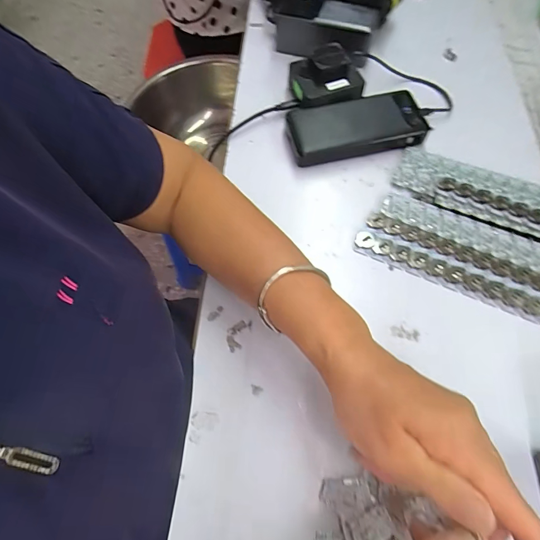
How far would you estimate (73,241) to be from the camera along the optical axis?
196mm

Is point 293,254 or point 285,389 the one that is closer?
point 293,254

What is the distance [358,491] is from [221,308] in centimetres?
18.7

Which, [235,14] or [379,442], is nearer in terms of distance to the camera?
[379,442]

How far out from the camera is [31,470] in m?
0.173

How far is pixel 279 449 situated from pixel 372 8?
537 millimetres

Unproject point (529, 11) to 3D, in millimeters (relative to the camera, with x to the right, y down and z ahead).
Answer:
(406, -404, 543)

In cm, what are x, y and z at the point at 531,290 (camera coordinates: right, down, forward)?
(24.9, 2.0, 33.0)

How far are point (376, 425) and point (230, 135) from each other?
1.170 ft

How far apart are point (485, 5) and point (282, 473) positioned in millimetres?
736

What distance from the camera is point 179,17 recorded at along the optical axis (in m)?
0.761

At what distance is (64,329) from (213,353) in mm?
148

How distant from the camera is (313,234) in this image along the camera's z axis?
37.0 centimetres

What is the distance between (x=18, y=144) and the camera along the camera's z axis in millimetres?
172

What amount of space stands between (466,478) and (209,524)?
0.191 meters

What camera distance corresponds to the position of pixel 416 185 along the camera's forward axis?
0.388 meters

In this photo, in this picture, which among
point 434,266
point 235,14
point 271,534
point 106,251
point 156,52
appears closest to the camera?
point 106,251

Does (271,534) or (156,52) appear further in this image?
(156,52)

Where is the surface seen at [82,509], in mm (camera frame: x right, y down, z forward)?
(-104, 133, 193)

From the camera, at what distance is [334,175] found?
0.401 metres

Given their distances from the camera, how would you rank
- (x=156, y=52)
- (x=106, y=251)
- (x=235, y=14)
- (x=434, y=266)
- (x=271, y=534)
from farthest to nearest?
1. (x=156, y=52)
2. (x=235, y=14)
3. (x=434, y=266)
4. (x=271, y=534)
5. (x=106, y=251)

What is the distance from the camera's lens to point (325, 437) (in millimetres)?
282

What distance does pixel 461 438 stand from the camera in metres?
0.179
